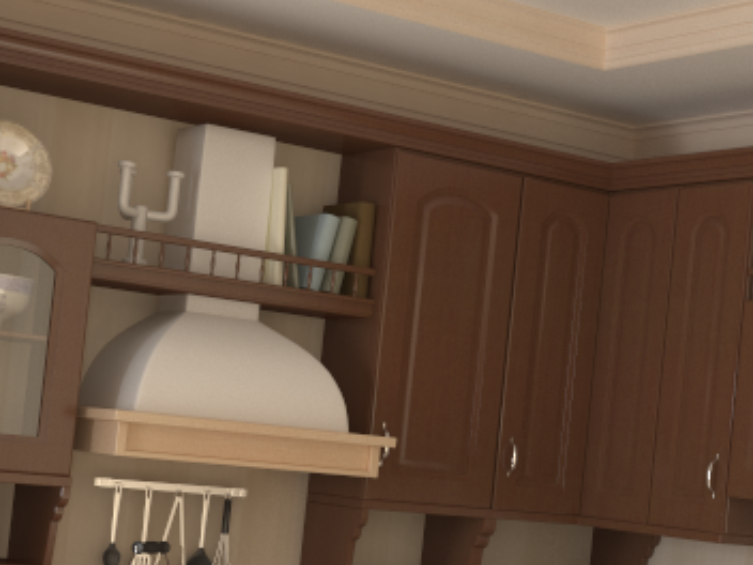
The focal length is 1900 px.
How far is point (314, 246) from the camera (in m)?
4.958
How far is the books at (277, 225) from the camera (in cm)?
492.6
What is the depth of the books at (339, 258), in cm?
502.5
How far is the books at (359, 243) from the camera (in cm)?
506.8
